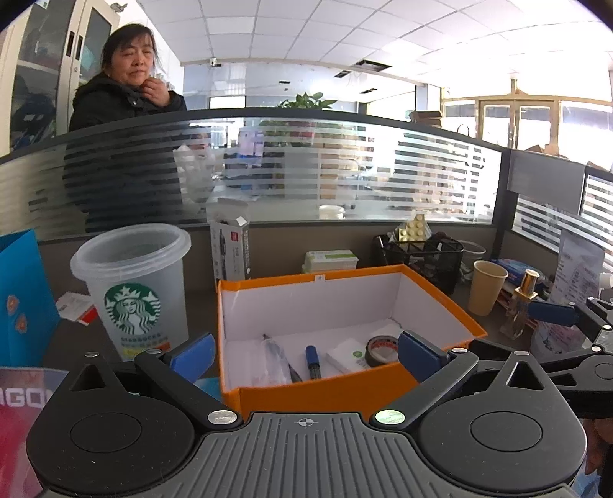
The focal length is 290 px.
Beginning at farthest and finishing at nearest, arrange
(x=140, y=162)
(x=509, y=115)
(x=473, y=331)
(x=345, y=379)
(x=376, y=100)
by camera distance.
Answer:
1. (x=376, y=100)
2. (x=509, y=115)
3. (x=140, y=162)
4. (x=473, y=331)
5. (x=345, y=379)

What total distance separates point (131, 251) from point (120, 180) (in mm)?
190

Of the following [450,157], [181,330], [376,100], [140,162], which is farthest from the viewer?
[376,100]

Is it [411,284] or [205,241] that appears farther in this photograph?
[205,241]

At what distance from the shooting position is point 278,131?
475 mm

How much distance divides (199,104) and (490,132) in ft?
15.99

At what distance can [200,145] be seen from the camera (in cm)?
45.4

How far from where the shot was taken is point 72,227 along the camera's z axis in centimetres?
44.5

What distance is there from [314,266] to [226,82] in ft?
15.86

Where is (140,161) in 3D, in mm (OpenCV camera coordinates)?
(-307, -190, 437)

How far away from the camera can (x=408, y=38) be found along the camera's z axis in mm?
2606

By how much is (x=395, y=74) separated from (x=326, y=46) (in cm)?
165.8

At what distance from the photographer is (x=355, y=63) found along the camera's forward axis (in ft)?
12.99

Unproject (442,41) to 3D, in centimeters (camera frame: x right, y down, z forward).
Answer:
(169.4, -279.7, 246.6)

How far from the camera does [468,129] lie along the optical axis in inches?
150.13

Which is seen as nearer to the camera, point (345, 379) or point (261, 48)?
point (345, 379)

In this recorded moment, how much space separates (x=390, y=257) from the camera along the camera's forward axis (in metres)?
0.53

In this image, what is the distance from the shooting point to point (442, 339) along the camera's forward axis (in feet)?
1.16

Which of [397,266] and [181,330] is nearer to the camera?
[181,330]

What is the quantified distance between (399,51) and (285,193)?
13.656ft

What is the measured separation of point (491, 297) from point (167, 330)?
54.9 centimetres

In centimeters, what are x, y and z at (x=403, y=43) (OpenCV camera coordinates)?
(127.5, -294.2, 279.7)

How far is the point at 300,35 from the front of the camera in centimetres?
288.0
